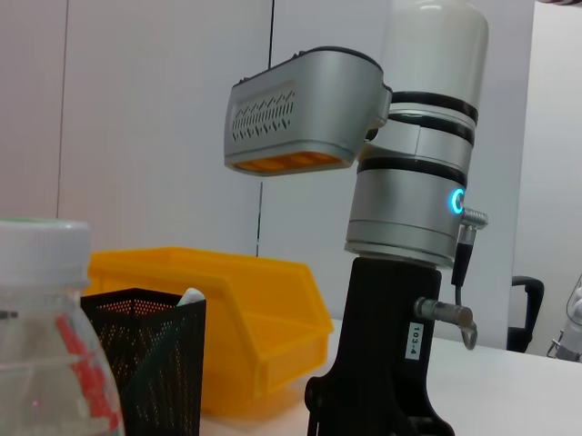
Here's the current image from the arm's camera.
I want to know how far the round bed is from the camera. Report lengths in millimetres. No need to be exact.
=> I don't see the round bed anywhere in the frame.
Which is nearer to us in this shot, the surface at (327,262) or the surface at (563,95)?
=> The surface at (327,262) is the nearer one.
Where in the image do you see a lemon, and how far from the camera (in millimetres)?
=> I don't see the lemon anywhere in the frame.
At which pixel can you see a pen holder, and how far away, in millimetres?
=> (146,364), 354 millimeters
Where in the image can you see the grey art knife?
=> I don't see the grey art knife anywhere in the frame.
